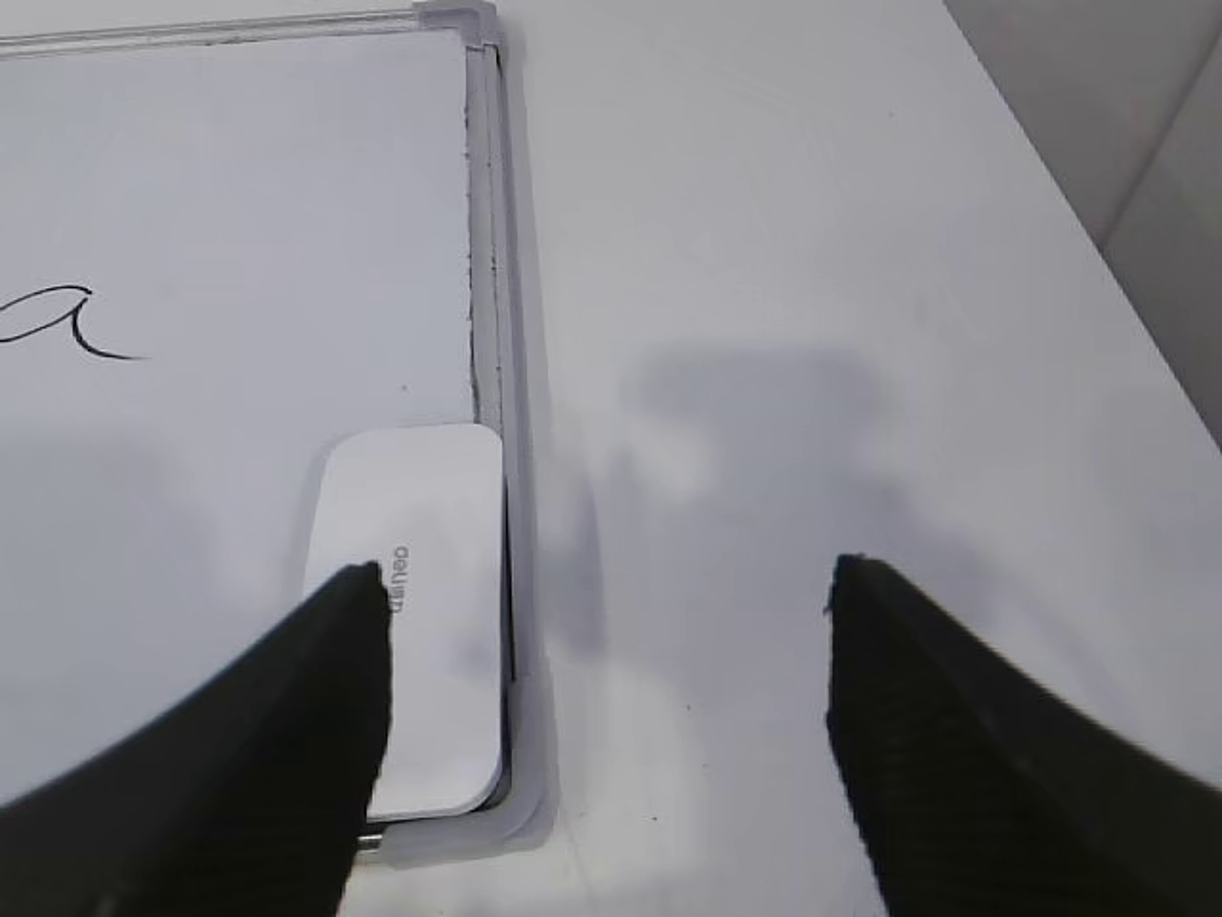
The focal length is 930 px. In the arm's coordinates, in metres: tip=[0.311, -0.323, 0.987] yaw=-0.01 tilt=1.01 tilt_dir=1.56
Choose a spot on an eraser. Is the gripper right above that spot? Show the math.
Eraser: at (419, 616)
Spot straight below the gripper: (591, 864)
Gap right in the image ≈ -0.052 m
Gap up in the image ≈ 0.062 m
Image right, in the arm's axes = (cos(yaw), sin(yaw)) = (cos(-0.01), sin(-0.01)) = (1.000, -0.010)
Image up, in the arm's axes = (-sin(yaw), cos(yaw)) = (0.010, 1.000)
Move = gap right × image right + gap up × image up = -0.052 × (1.000, -0.010) + 0.062 × (0.010, 1.000) = (-0.051, 0.063) m
Target = tip + move = (0.311, -0.323) + (-0.051, 0.063) = (0.260, -0.260) m
Length of the move = √((-0.051)² + 0.063²) = 0.081 m
Lined up (within 0.02 m)? 0.081 ≥ 0.02, so no
